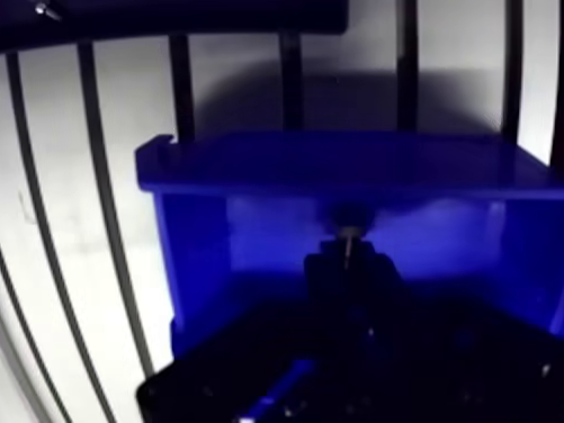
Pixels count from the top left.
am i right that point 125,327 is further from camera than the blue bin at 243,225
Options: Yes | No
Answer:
Yes
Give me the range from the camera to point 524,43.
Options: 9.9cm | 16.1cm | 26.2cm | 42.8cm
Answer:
16.1cm
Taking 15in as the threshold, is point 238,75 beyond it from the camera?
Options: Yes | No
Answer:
No
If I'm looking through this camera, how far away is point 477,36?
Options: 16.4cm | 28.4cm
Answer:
16.4cm
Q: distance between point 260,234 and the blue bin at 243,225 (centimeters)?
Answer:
0.9cm
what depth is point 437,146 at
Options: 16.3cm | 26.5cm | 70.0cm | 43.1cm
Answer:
16.3cm
